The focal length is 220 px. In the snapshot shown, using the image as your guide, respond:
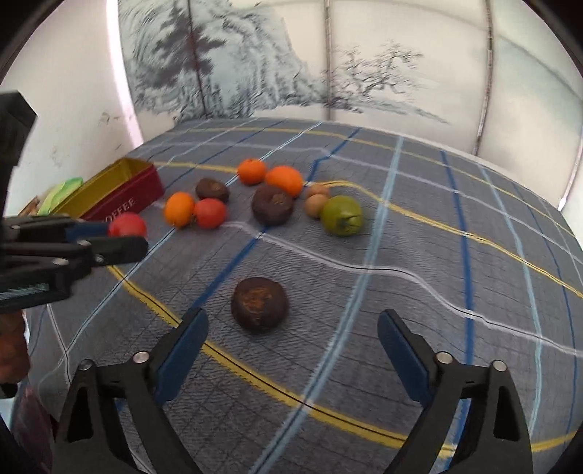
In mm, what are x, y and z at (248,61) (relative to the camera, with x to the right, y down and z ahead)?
(-150, -635, 565)

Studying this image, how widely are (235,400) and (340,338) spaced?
8.0 cm

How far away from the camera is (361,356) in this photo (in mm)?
129

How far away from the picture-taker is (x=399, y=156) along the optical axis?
0.353 metres

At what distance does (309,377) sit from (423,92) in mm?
726

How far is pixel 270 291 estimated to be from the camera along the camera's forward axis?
143 millimetres

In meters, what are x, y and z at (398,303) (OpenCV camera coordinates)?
(0.081, 0.043, 0.154)

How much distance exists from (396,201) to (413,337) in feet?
0.686

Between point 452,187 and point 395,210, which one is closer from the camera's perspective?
point 395,210

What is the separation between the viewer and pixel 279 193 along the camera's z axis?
217 mm

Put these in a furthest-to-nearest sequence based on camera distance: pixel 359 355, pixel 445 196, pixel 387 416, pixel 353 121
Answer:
pixel 353 121
pixel 445 196
pixel 359 355
pixel 387 416

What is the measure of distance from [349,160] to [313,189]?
14.2cm

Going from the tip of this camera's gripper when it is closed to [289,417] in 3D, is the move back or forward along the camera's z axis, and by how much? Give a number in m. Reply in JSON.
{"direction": "back", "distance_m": 0.025}

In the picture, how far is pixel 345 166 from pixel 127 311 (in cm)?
33.3

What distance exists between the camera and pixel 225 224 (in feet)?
0.754

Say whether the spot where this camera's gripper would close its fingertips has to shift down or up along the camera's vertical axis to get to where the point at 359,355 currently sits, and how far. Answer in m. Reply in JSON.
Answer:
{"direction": "down", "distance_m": 0.034}

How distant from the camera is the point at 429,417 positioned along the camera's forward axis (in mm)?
39

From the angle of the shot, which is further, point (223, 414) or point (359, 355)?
point (359, 355)

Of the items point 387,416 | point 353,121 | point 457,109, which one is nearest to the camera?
point 387,416

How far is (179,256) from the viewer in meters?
0.200

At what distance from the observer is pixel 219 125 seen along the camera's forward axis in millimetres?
582

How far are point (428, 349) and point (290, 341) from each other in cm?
9.2

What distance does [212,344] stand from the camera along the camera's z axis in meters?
0.139

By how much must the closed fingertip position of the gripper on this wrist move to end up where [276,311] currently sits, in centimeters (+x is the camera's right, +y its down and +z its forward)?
(-1.1, 0.4, 0.8)

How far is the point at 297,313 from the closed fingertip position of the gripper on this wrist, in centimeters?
2.9

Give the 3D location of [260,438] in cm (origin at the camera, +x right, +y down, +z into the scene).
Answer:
(-1.8, 11.1, 9.5)

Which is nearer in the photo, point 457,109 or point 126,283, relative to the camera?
point 126,283
